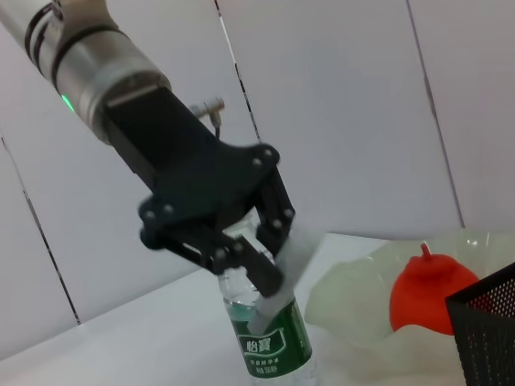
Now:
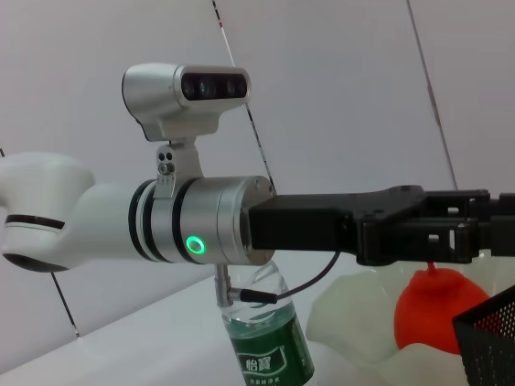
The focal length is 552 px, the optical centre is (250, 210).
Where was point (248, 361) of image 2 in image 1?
[248, 343]
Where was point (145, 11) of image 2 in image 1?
[145, 1]
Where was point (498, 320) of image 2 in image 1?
[490, 301]
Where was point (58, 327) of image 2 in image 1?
[57, 313]
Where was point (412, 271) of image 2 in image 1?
[407, 257]
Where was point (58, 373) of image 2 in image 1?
[59, 358]
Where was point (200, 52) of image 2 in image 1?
[199, 42]
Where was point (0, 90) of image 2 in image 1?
[1, 78]
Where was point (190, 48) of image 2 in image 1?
[189, 39]
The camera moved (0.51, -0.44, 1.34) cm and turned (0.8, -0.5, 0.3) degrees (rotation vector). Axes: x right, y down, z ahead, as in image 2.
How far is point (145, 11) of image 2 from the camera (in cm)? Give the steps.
In image 1: (145, 1)
Lens distortion: small
With the camera's turn undone = (145, 1) rotated by (-0.8, 0.5, -0.3) degrees = (149, 11)
Parallax in x = 149 - 145 = 4 px, too small to triangulate
Depth by eye ≈ 89.3 cm
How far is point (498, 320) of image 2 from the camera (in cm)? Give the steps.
In image 1: (490, 301)
Lens distortion: small
With the camera's turn undone = (490, 301) rotated by (-0.8, 0.5, -0.3) degrees = (497, 308)
Parallax in y = 308 - 320 = -12 px
Pixels from centre = 308 - 210 = 98 px
Depth = (focal length · move down - pixels from centre · move ahead) / parallax = (552 · (-0.44) - 98 · 1.34) / (-12) = (-242.88 - 131.32) / (-12) = -374.2 / (-12) = 31.2 cm
